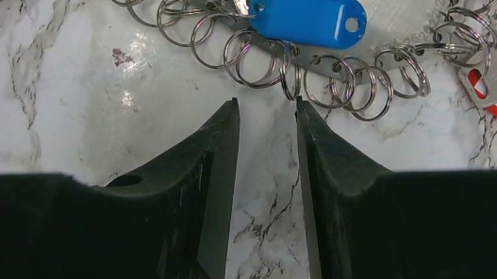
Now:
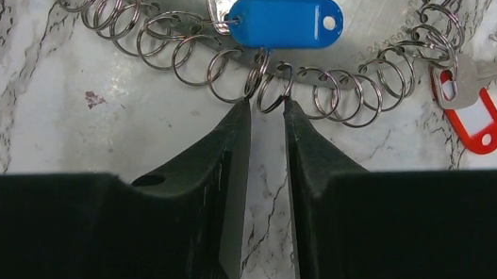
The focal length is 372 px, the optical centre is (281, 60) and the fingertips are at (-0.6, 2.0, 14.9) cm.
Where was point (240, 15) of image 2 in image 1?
[262, 3]
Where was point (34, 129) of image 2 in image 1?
[60, 84]
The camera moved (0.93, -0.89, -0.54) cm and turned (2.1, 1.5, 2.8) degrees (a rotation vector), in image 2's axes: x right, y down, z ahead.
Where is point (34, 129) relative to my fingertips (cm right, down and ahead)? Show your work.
Match in image 1: (60, 84)
Lens distortion: small
Corrected for the turn = (60, 84) rotated by (-2.1, -1.5, -2.8) degrees = (48, 109)
Shift in y = 109 - 129 = -20 px
Pixels from centre = 109 - 60 = 49 px
Depth = (focal length * move down - pixels from centre * move ahead) / shift = (372 * (-0.89) - 49 * (-0.54)) / (-20) = (-331.08 - (-26.46)) / (-20) = -304.62 / (-20) = 15.2 cm
Right of the camera ≈ -10.3 cm
Down from the camera ≈ 2.9 cm
Offset = (right, down, depth) - fingertips = (-10.3, 2.9, 15.2) - (-0.6, 2.0, 14.9) = (-9.7, 0.9, 0.3) cm
Would the fingertips close on that exact spot? no
